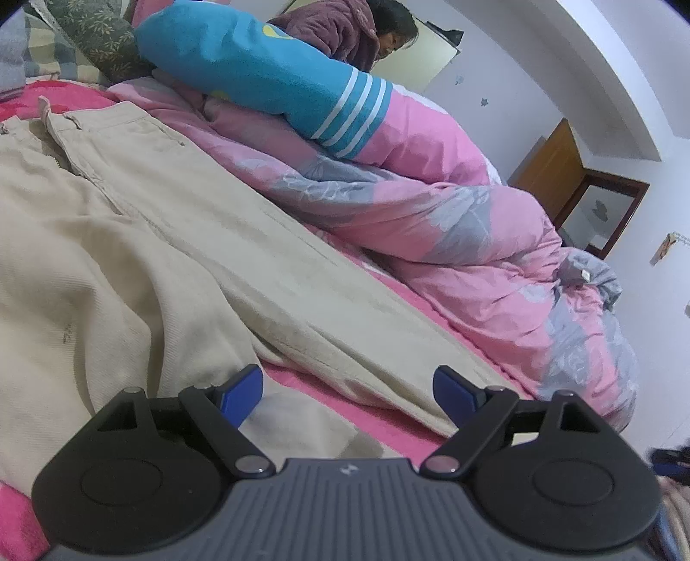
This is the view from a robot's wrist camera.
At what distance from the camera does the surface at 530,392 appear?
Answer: 52.6 centimeters
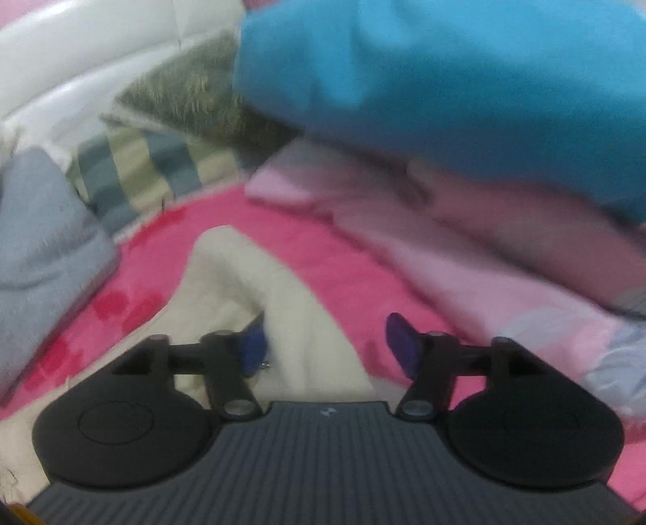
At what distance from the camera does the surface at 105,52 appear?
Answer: 35.1 centimeters
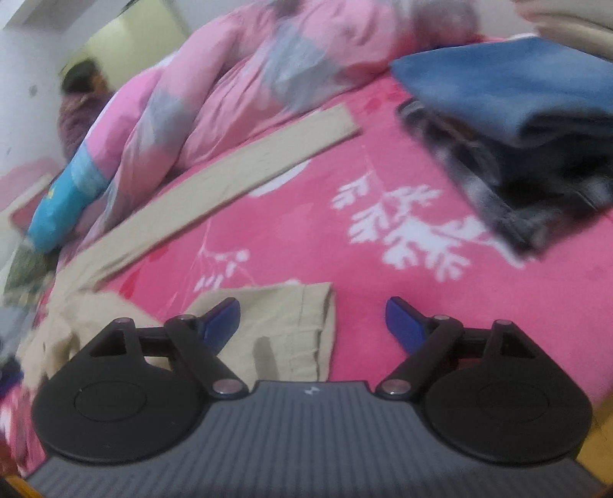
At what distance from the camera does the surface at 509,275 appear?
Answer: 11.9 centimeters
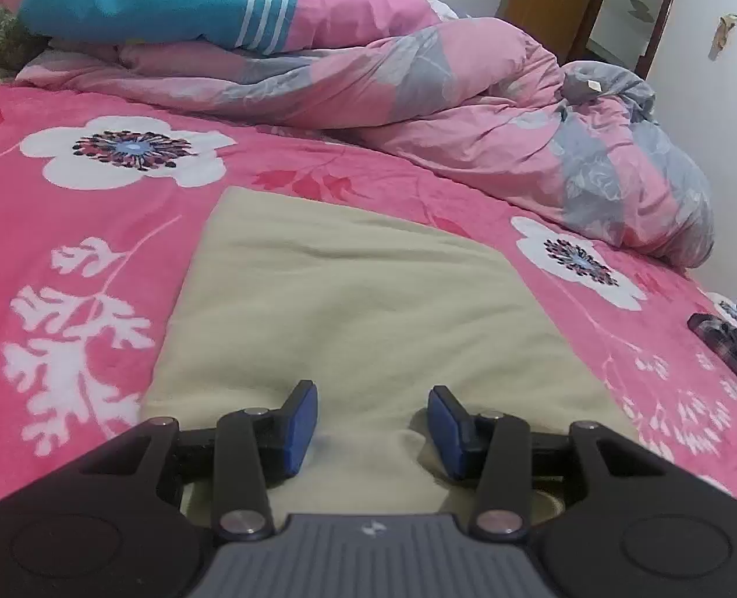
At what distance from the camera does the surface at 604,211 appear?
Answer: 70.7 centimeters
